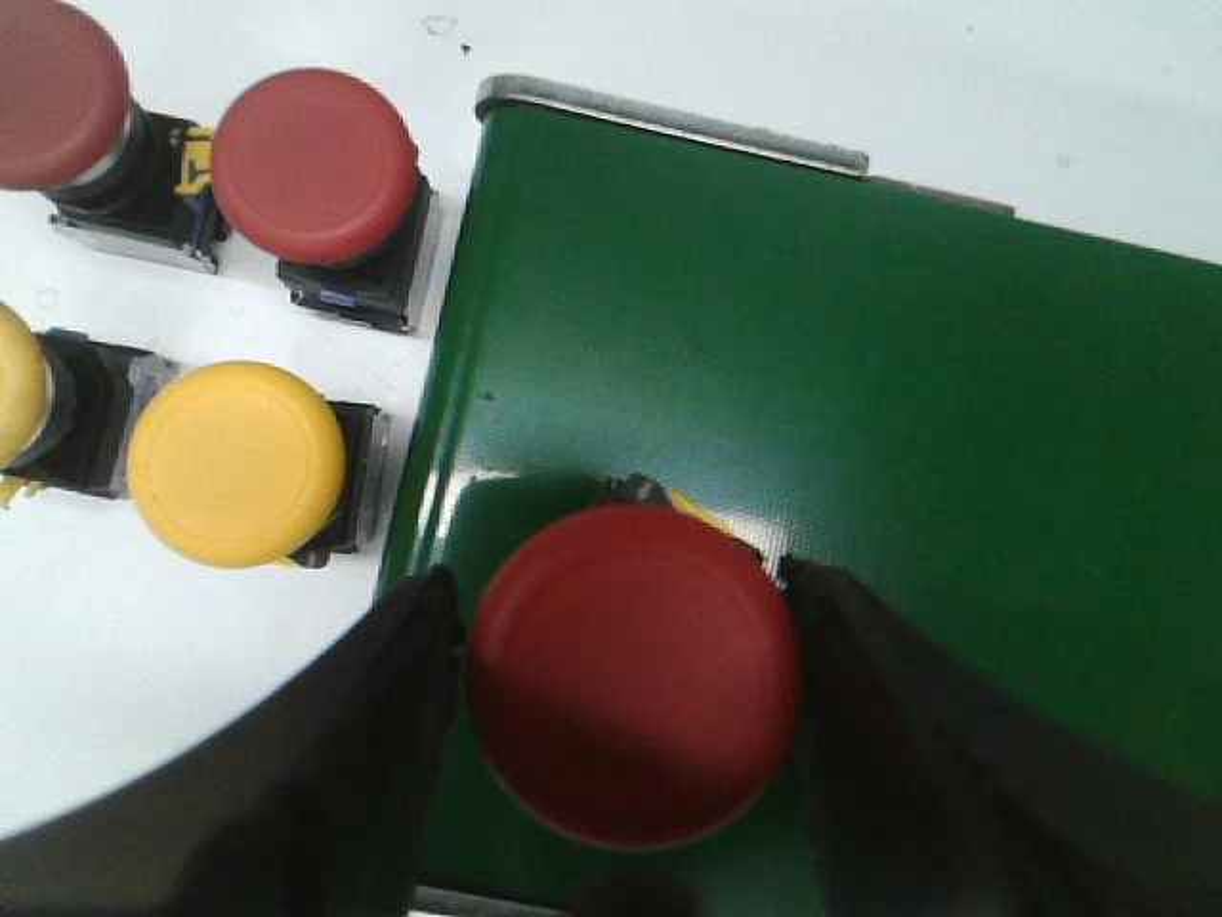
Should a rope on the yellow button at pixel column 235, row 459 be pulled leftwards to centre it in the frame? Answer: no
Measured horizontally, which is nearer the right border of the photo: the red button at pixel column 634, row 677 or the yellow button at pixel column 235, row 459? Answer: the red button
